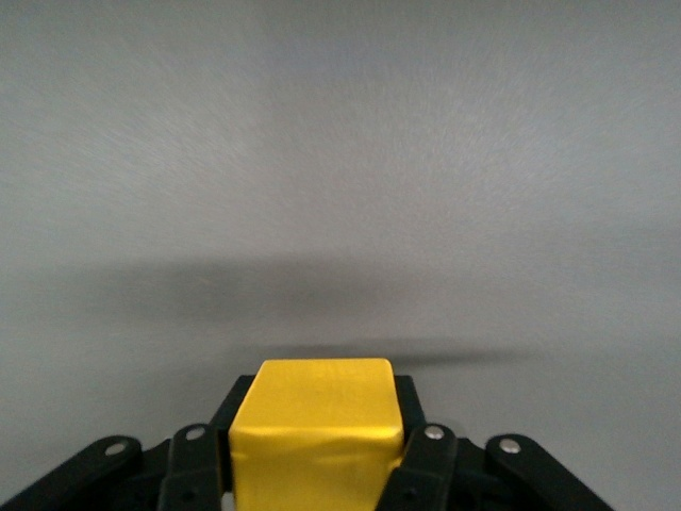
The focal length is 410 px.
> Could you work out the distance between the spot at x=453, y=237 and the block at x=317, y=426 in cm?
11.6 centimetres
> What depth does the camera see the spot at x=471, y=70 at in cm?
18.3 centimetres
